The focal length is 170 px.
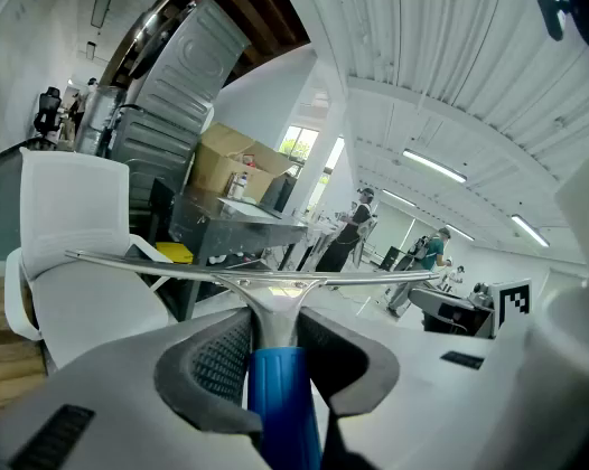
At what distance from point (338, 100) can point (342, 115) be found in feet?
0.907

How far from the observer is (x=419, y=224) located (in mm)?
5067

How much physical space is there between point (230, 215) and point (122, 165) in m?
0.574

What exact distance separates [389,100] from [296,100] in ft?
5.148

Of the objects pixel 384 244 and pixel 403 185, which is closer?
pixel 403 185

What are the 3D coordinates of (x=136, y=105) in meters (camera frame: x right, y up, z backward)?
(-0.817, 0.689, -0.519)

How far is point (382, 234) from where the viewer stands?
5474mm

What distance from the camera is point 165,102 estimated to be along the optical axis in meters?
0.639

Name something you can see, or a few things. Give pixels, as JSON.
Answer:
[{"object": "long blade", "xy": [252, 274]}]

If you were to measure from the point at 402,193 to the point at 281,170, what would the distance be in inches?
192.32

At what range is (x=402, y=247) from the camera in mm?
5332

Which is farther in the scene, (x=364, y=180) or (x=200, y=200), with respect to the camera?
(x=364, y=180)

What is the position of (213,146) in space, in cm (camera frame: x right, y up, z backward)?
(-57.3, 64.6, -104.0)

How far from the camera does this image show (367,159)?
4.515 meters

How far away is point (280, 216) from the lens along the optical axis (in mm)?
1292

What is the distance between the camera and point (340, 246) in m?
2.712

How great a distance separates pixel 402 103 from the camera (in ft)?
6.295

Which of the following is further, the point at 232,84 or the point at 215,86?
the point at 232,84
